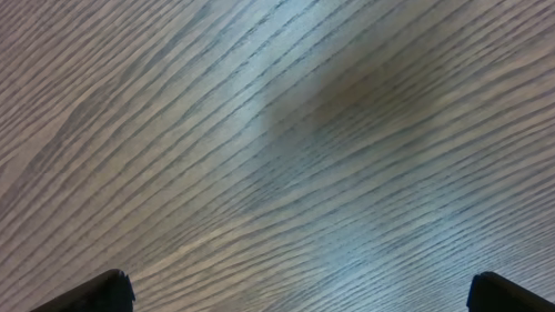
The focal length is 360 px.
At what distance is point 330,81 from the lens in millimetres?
214

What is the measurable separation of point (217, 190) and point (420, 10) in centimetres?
16.7

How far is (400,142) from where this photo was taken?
0.219 metres

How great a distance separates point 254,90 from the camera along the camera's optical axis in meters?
0.223

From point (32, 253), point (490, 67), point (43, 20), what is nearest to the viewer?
point (490, 67)

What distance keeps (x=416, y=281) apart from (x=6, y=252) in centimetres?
31.4

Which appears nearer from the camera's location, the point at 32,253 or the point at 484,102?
the point at 484,102

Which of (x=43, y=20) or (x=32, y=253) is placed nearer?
(x=43, y=20)

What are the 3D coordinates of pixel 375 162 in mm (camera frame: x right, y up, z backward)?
(63, -4, -225)

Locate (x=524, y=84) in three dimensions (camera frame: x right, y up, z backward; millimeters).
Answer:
(142, 41, -198)

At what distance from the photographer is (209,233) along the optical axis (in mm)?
260

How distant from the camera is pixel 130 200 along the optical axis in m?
0.261

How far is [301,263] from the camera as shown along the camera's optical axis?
0.256 metres

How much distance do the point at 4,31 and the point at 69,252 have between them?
0.524 ft

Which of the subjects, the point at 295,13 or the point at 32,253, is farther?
the point at 32,253

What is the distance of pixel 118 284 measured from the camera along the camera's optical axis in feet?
0.300

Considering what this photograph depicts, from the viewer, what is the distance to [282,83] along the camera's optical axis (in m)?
0.219

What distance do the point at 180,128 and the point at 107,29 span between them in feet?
0.239

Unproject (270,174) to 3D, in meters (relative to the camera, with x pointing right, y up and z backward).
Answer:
(-0.004, -0.013, -0.238)

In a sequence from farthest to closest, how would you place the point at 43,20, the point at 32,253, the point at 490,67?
the point at 32,253 > the point at 43,20 > the point at 490,67

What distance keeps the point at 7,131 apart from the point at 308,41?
0.215m

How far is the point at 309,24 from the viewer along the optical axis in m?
0.206

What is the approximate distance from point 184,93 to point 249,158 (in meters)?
0.057
